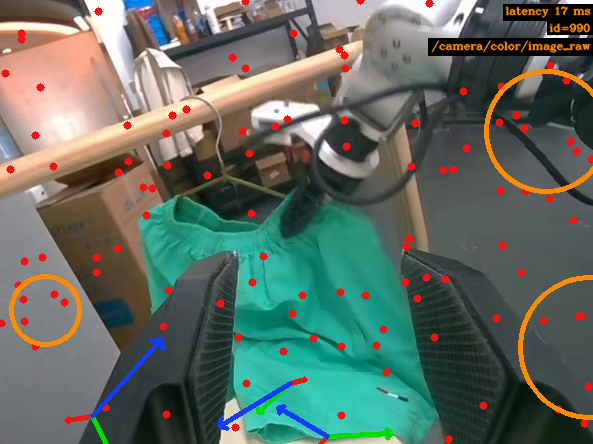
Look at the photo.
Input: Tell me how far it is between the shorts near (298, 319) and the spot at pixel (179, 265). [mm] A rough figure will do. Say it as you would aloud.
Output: One hundred thirty-eight millimetres.
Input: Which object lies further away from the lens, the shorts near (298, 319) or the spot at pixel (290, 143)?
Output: The shorts near (298, 319).
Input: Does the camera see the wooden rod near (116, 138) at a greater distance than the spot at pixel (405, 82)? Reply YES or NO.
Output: YES.
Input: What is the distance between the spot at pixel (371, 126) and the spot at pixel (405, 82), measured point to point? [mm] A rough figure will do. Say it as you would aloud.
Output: Forty-six millimetres.
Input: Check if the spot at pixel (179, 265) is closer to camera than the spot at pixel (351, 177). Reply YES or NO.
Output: NO.
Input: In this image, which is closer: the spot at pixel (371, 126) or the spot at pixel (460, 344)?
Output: The spot at pixel (460, 344).
